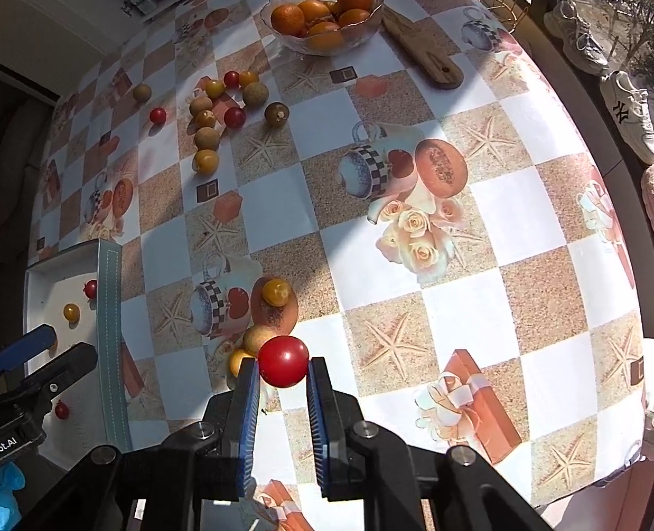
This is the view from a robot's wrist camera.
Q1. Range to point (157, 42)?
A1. The distance between the lens and point (157, 42) is 0.388 m.

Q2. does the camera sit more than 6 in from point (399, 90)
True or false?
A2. True

